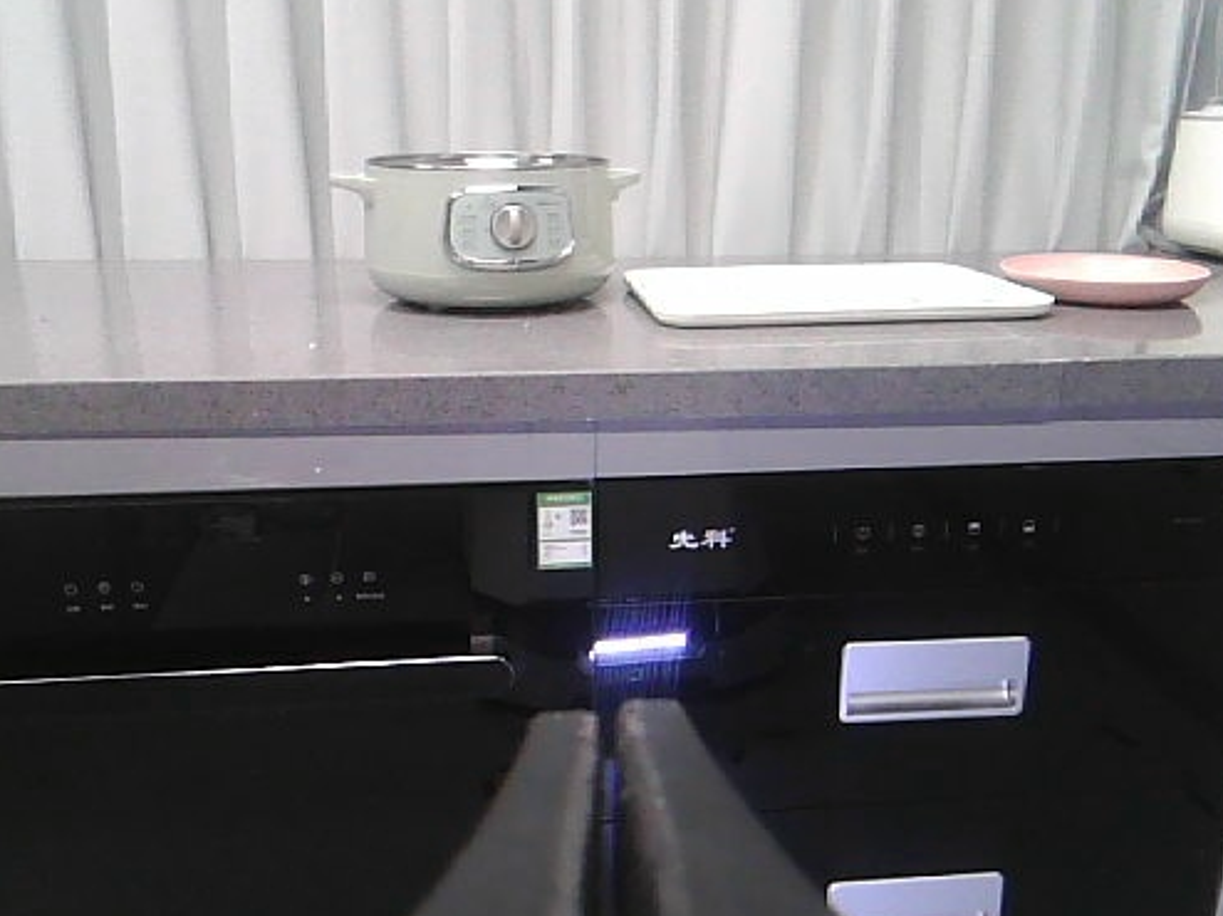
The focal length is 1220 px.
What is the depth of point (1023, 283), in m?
1.229
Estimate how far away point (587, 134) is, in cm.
150.7
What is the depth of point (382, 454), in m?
0.948
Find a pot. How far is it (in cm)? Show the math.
Location: (469, 229)
Edges: (366, 233), (611, 227)
Size in pixels = √((611 - 366)² + (233 - 227)²) = 245 px
True size ≈ 23.3 cm
Depth = focal length · true size / size in pixels = 1220 · 23.3 / 245 = 116.0 cm
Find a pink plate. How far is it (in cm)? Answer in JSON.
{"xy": [1090, 278], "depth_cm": 118.2}
